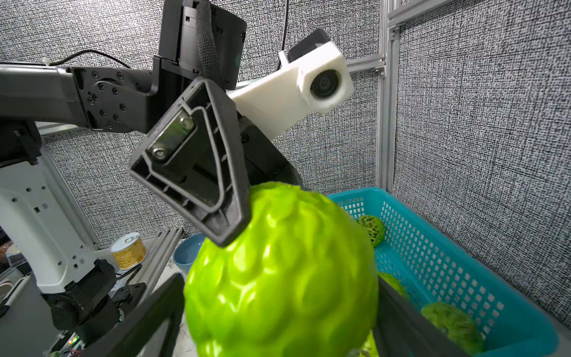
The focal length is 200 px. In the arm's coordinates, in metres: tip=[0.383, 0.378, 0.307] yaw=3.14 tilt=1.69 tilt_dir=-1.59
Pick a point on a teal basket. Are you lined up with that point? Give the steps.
Teal basket: pixel (439, 274)
Spot straight below the gripper: (279, 287)
Gap right in the image ≈ 0.241 m
Gap up in the image ≈ 0.194 m
Image right, in the arm's axes = (cos(yaw), sin(yaw)) = (cos(3.14), sin(3.14)) = (-1.000, 0.002)
Image up, in the arm's axes = (-sin(yaw), cos(yaw)) = (-0.002, -1.000)
Move = gap right × image right + gap up × image up = 0.241 × (-1.000, 0.002) + 0.194 × (-0.002, -1.000) = (-0.241, -0.194) m
New position = tip + move = (0.383, 0.378) + (-0.241, -0.194) = (0.142, 0.184) m
Distance to move = √((-0.241)² + (-0.194)²) = 0.309 m
Lined up (within 0.02 m)? 0.309 ≥ 0.02, so no
